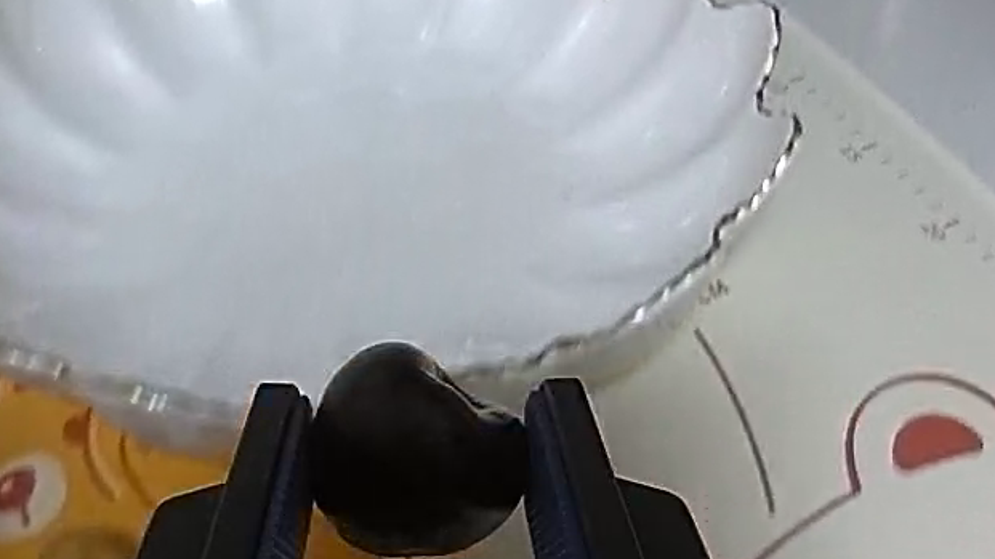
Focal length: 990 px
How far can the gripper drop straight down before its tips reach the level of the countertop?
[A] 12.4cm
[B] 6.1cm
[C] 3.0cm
A

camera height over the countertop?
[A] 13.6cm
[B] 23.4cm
B

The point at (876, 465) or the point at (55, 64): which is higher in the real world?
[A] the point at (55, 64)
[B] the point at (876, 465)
A

